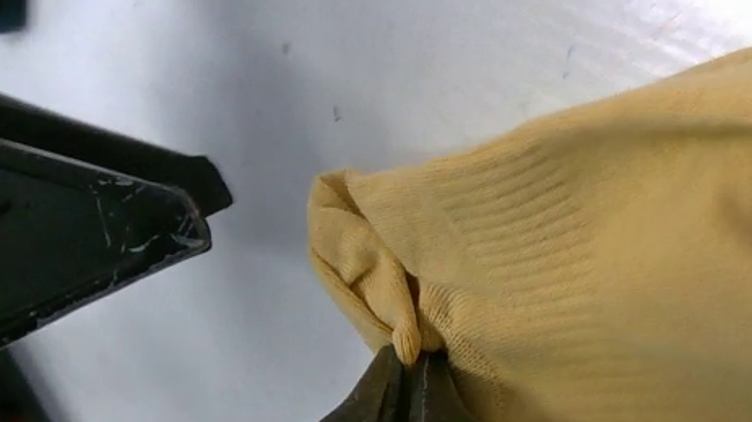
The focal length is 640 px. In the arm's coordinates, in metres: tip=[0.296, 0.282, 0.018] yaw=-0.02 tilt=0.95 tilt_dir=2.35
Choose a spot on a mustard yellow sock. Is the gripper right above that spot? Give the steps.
Mustard yellow sock: at (676, 278)
Going straight down, the gripper lands at: (433, 353)
Error right in the image ≈ 0.061 m
Error up in the image ≈ 0.032 m
Image right, in the arm's axes = (cos(yaw), sin(yaw)) = (cos(-0.02), sin(-0.02)) = (1.000, -0.020)
Image up, in the arm's axes = (-sin(yaw), cos(yaw)) = (0.020, 1.000)
Move = error right × image right + error up × image up = 0.061 × (1.000, -0.020) + 0.032 × (0.020, 1.000) = (0.062, 0.031) m
Goal = tip + move = (0.296, 0.282) + (0.062, 0.031) = (0.358, 0.313) m
Distance to move = √(0.062² + 0.031²) = 0.069 m
Lined up (within 0.02 m)? 0.069 ≥ 0.02, so no
